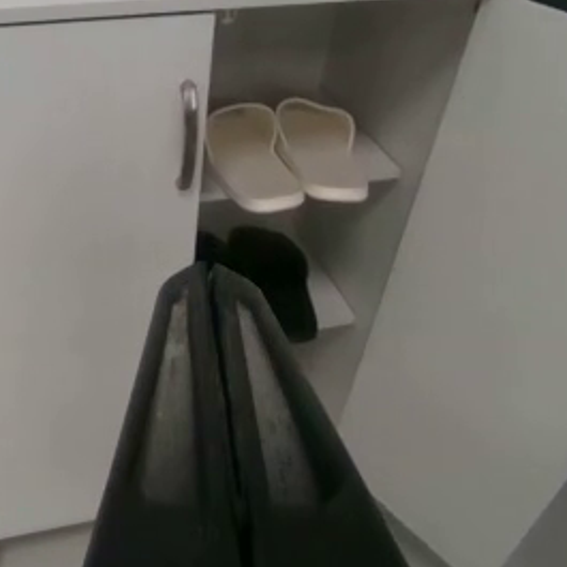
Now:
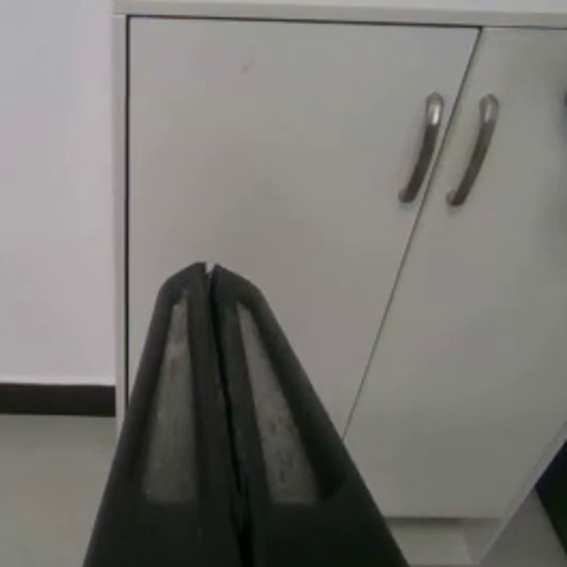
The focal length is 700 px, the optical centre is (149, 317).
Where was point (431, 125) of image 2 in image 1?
[190, 111]
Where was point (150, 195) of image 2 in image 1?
out of view
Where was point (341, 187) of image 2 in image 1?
[116, 184]
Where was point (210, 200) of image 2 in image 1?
out of view
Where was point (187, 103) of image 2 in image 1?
out of view
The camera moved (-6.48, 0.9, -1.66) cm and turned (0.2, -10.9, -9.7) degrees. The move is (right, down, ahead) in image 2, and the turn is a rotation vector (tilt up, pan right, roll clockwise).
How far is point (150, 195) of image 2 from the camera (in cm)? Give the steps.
Same point in image 1: out of view, so can't triangulate
Depth by eye ≈ 61.3 cm
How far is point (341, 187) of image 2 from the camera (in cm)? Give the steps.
Same point in image 1: (116, 184)
Lens distortion: small
Corrected for the turn = (116, 184) rotated by (-0.2, 10.9, 9.7) degrees = (272, 193)
Disparity in x = 272 - 341 = -69 px
Pixels from centre = 272 - 149 = 123 px
Depth = (focal length * move right - pixels from centre * move ahead) / disparity = (700 * (-6.48) - 123 * (-1.66)) / (-69) = (-4536 - (-204.18)) / (-69) = -4331.82 / (-69) = 62.8 cm
